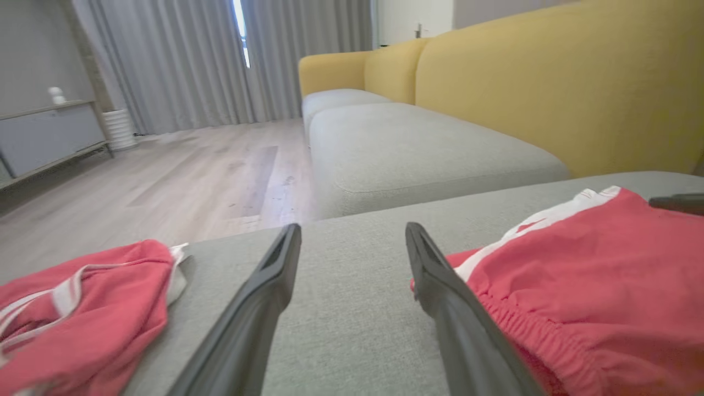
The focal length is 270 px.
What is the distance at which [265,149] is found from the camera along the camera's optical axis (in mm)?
2125

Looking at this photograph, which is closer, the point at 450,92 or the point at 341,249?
the point at 341,249

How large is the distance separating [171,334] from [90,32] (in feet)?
12.902

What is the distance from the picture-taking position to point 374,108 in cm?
123.5

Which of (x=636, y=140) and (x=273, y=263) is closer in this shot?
(x=273, y=263)

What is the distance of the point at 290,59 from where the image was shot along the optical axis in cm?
312.7

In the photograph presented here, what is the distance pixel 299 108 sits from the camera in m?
3.355

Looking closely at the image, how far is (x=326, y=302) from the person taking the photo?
21.4 cm

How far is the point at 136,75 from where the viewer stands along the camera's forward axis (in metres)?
2.891

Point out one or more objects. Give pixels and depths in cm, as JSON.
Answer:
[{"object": "waistband", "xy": [528, 324], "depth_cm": 12.4}, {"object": "jersey", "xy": [83, 313], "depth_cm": 18.2}]

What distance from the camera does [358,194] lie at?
1.725 ft

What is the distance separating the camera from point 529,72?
717 mm

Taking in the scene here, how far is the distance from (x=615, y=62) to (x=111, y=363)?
2.826 ft

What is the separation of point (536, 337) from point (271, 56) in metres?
3.631

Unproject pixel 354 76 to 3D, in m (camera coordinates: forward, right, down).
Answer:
(2.492, 0.020, -1.249)

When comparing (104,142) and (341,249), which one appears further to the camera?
(104,142)

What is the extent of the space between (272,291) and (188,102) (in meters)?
3.818

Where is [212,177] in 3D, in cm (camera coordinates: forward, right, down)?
(164.7, -86.5, -20.2)
